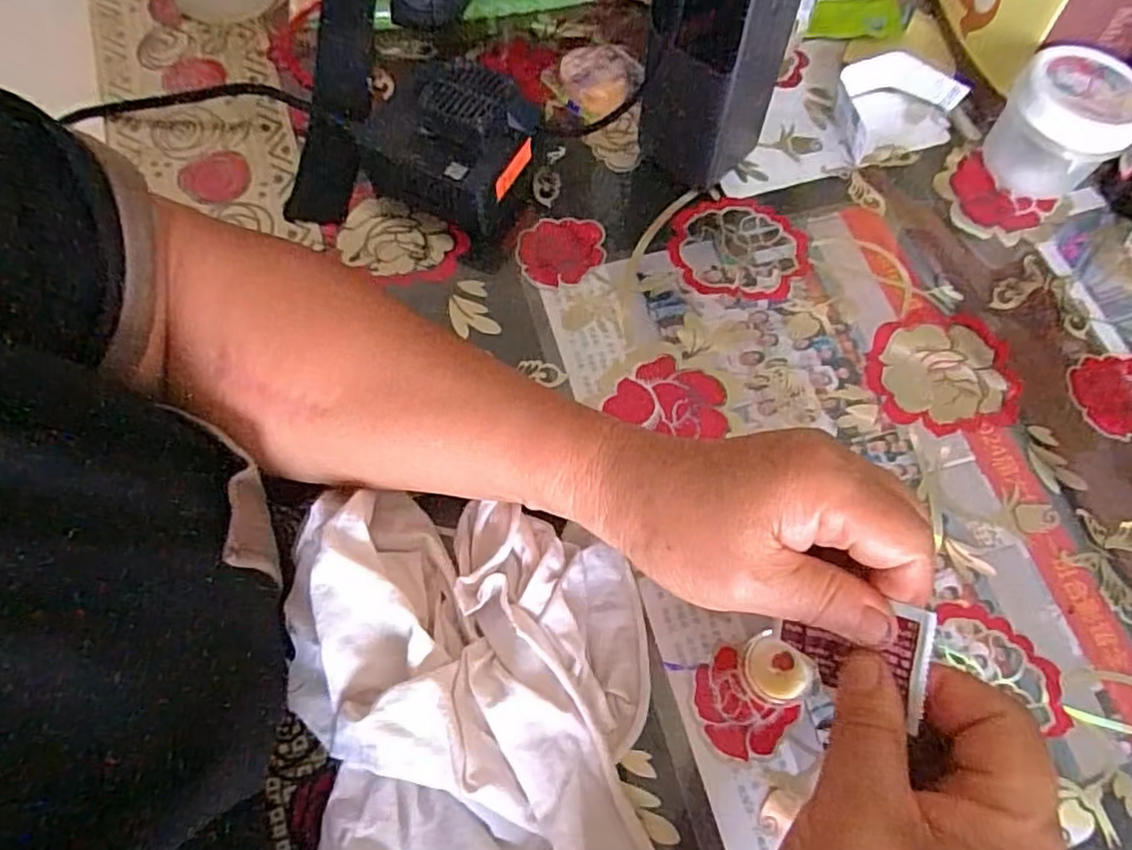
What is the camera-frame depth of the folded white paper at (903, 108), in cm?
38.8
